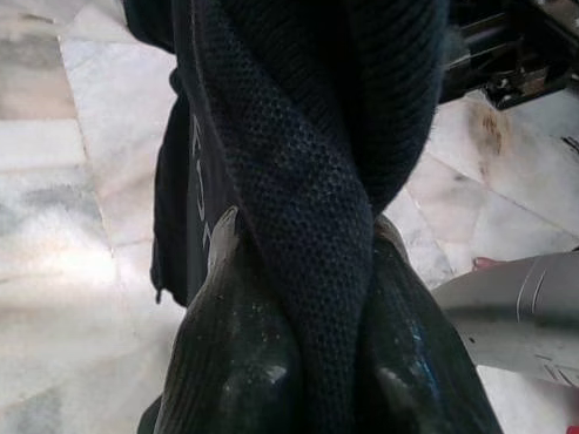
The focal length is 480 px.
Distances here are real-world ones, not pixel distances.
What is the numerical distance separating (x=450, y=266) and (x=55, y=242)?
31.90 inches

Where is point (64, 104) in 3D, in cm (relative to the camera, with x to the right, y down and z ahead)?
(-47.2, -23.5, 95.0)

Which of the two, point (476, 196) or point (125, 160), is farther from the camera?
point (476, 196)

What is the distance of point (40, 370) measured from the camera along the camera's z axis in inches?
29.18

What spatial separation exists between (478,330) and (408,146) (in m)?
0.388

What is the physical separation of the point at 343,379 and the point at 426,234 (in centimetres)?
107.1

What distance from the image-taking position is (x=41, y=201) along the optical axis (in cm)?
85.5

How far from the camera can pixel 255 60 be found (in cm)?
5.9

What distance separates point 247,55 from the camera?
59 mm

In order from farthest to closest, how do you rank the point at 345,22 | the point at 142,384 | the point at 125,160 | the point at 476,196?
the point at 476,196
the point at 125,160
the point at 142,384
the point at 345,22

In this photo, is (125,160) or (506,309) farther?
(125,160)

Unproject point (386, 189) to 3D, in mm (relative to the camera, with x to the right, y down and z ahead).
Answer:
(14, -4, 68)

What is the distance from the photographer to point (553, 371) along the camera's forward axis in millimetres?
360

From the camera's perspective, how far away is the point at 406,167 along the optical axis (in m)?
0.066

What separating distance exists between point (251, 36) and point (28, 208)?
3.007 ft

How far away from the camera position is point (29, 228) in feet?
2.717

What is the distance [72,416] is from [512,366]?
641 mm

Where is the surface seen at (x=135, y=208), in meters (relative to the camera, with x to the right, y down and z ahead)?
(-0.296, -0.017, 0.894)

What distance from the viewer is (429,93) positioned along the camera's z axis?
59 mm

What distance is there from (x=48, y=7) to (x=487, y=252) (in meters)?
1.171

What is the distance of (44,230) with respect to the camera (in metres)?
0.834

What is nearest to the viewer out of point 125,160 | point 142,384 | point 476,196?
point 142,384

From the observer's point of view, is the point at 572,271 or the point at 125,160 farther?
the point at 125,160
